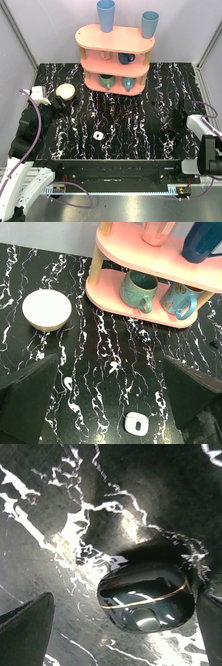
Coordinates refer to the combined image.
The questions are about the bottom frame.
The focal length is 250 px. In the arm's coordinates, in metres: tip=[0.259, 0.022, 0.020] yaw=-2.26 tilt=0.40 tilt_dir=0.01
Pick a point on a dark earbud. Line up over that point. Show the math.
Dark earbud: pixel (146, 596)
Spot straight below the gripper: (123, 597)
Error right in the image ≈ 0.015 m
Error up in the image ≈ 0.013 m
Image right, in the arm's axes = (cos(yaw), sin(yaw)) = (cos(-2.26), sin(-2.26)) = (-0.636, -0.772)
Image up, in the arm's axes = (-sin(yaw), cos(yaw)) = (0.772, -0.636)
Move = error right × image right + error up × image up = 0.015 × (-0.636, -0.772) + 0.013 × (0.772, -0.636) = (0.000, -0.020) m
Target = tip + move = (0.259, 0.022) + (0.000, -0.020) = (0.259, 0.002) m
Distance to move = √(0.000² + (-0.020)²) = 0.02000 m
Lined up to begin with (within 0.02 m)? 0.02000 ≥ 0.02, so no
